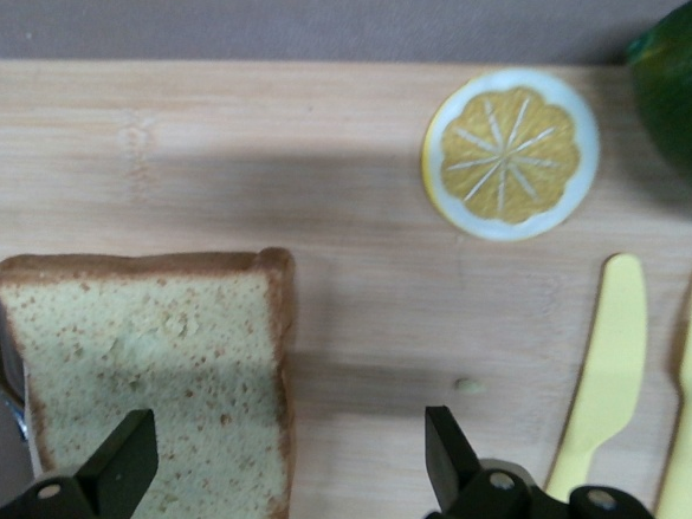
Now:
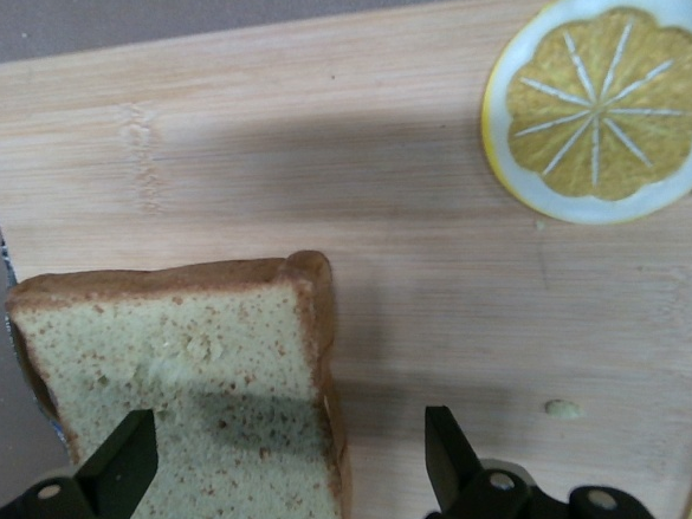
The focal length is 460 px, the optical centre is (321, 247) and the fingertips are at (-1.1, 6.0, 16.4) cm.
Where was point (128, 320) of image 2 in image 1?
[112, 298]
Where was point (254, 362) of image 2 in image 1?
[225, 338]
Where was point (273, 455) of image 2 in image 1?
[232, 422]
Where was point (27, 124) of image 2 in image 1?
[28, 116]
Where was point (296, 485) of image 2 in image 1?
[250, 448]
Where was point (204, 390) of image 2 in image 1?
[176, 363]
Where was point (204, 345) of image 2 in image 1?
[181, 322]
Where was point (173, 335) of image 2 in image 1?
[154, 312]
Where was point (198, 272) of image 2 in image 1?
[181, 259]
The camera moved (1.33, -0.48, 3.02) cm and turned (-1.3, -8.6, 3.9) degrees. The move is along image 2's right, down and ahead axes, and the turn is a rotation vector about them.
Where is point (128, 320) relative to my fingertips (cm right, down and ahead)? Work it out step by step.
In image 1: (112, 298)
Lens distortion: small
Without the rotation = (112, 298) rotated by (1.3, 8.6, -3.9) degrees = (194, 296)
Disparity in x = 194 − 128 = 66 px
Pixels from centre = 194 − 321 = -127 px
Depth = (focal length × move right − pixels from centre × move ahead) / disparity = (460 × 1.33 − (-127) × 3.02) / 66 = (611.8 − (-383.54)) / 66 = 995.34 / 66 = 15.1 cm
Right of the camera = (x − centre x) × depth / focal length = (128 − 321) × 15.1 / 460 = -6.3 cm
Down from the camera = (y − centre y) × depth / focal length = (320 − 247) × 15.1 / 460 = 2.4 cm
Offset = (right, down, depth) − fingertips = (-6.3, 2.4, 15.1) − (-1.1, 6.0, 16.4) = (-5.2, -3.6, -1.3) cm
Between the fingers? no
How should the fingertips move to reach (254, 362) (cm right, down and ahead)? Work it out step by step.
In image 1: (225, 338)
Lens distortion: small
Without the rotation = (225, 338) rotated by (1.3, 8.6, -3.9) degrees = (301, 329)
Disparity in x = 301 − 254 = 47 px
Pixels from centre = 301 − 321 = -20 px
Depth = (focal length × move right − pixels from centre × move ahead) / disparity = (460 × 1.33 − (-20) × 3.02) / 47 = (611.8 − (-60.4)) / 47 = 672.2 / 47 = 14.3 cm
Right of the camera = (x − centre x) × depth / focal length = (254 − 321) × 14.3 / 460 = -2.1 cm
Down from the camera = (y − centre y) × depth / focal length = (362 − 247) × 14.3 / 460 = 3.6 cm
Offset = (right, down, depth) − fingertips = (-2.1, 3.6, 14.3) − (-1.1, 6.0, 16.4) = (-1.0, -2.4, -2.1) cm
Between the fingers? no
